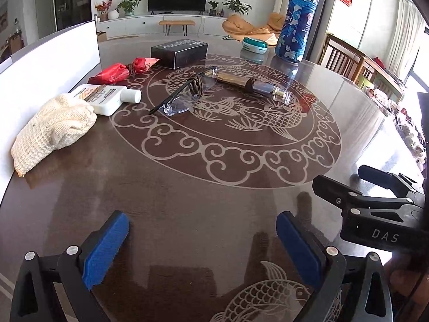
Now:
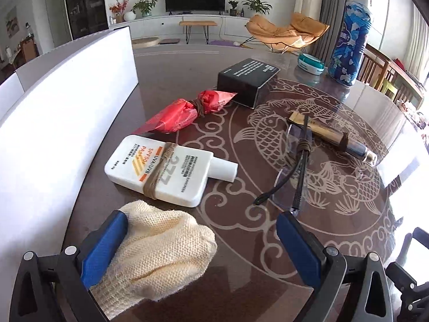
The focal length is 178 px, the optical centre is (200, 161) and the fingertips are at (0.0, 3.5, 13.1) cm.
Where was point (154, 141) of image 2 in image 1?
[94, 85]
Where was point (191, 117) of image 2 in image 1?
[124, 74]
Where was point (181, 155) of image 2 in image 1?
[107, 90]
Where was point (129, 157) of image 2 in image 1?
[78, 94]
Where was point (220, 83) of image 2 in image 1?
[152, 54]
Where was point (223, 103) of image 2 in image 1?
[148, 65]
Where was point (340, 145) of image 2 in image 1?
[246, 86]
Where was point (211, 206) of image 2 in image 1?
[118, 116]
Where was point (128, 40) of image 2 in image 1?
[93, 30]
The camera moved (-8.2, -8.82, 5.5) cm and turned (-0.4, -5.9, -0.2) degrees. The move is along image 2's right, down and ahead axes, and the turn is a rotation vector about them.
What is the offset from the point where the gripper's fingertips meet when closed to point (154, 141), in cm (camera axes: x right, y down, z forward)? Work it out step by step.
In image 1: (94, 85)
Lens distortion: too large to triangulate
Depth ≈ 15.5 cm
Right of the camera ≈ -4.2 cm
Down from the camera ≈ -1.9 cm
From the fingertips = (right, down, depth) - fingertips = (-4.2, -1.9, 15.5) - (0.0, 3.5, 13.1) = (-4.2, -5.4, 2.4) cm
Between the fingers? no
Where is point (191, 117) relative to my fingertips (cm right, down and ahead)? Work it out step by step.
In image 1: (124, 74)
Lens distortion: too large to triangulate
Depth ≈ 18.5 cm
Right of the camera = (x - centre x) · depth / focal length = (191 - 200) · 18.5 / 178 = -0.9 cm
Down from the camera = (y - centre y) · depth / focal length = (117 - 161) · 18.5 / 178 = -4.6 cm
From the fingertips = (right, down, depth) - fingertips = (-0.9, -4.6, 18.5) - (0.0, 3.5, 13.1) = (-0.9, -8.1, 5.4) cm
Between the fingers? no
